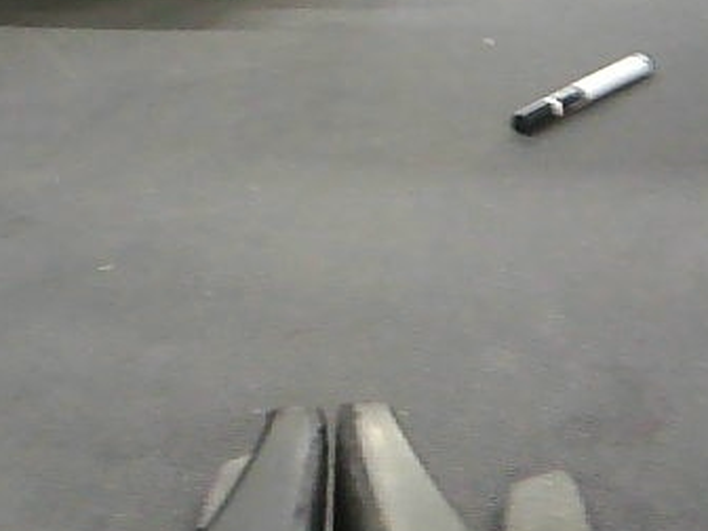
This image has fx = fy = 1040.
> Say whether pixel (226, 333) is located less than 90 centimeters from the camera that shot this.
Yes.
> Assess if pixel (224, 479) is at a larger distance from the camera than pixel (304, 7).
No.
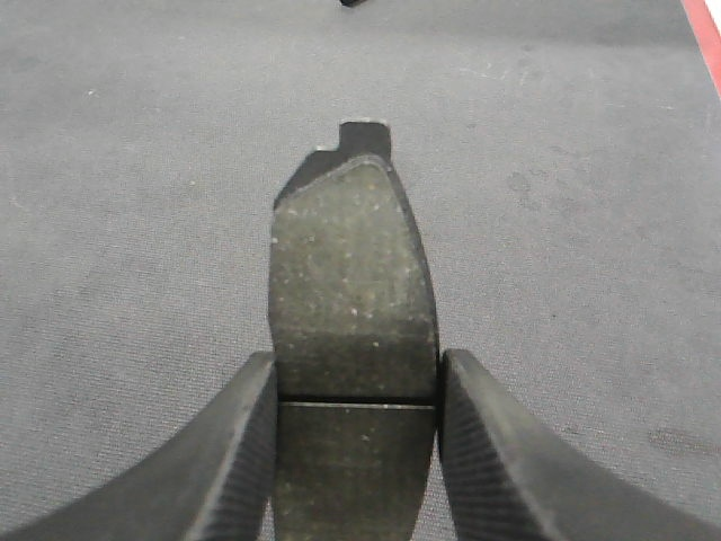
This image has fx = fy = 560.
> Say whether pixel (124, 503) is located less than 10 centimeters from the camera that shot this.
Yes.
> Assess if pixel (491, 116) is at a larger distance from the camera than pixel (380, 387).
Yes.
